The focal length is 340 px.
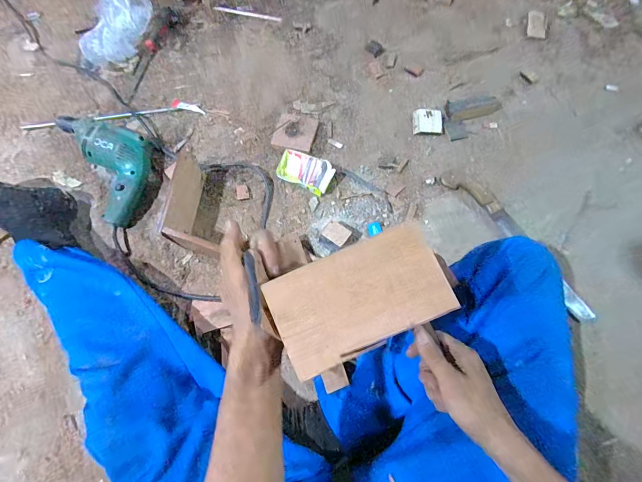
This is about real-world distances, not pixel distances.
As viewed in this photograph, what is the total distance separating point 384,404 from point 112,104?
79.6 cm

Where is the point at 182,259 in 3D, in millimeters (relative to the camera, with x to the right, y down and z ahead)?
(-246, 33, 620)

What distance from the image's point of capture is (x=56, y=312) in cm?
53.0

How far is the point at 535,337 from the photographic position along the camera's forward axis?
435 millimetres

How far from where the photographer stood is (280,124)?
0.688m

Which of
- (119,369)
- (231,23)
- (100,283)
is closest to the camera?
(119,369)

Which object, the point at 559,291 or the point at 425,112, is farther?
the point at 425,112

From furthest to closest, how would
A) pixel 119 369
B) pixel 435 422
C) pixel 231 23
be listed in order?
pixel 231 23 → pixel 119 369 → pixel 435 422

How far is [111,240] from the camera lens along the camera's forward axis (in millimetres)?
655

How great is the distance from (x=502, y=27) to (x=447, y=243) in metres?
0.576

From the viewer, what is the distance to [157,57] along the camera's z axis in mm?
792

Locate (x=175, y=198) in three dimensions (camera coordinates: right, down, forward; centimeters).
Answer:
(-25.9, -7.7, 61.6)

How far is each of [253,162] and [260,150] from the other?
2.9 cm

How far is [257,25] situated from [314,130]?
35.5 cm

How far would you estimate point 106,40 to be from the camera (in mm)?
716

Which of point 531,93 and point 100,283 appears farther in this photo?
point 531,93

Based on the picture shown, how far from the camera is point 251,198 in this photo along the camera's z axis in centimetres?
65.0

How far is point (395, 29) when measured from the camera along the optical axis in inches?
30.53

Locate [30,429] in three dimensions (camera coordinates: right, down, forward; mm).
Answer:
(-455, 295, 557)

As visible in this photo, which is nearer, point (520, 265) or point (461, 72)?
point (520, 265)

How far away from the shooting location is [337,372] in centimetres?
49.7

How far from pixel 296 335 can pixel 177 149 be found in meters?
0.568

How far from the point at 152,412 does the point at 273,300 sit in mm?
293
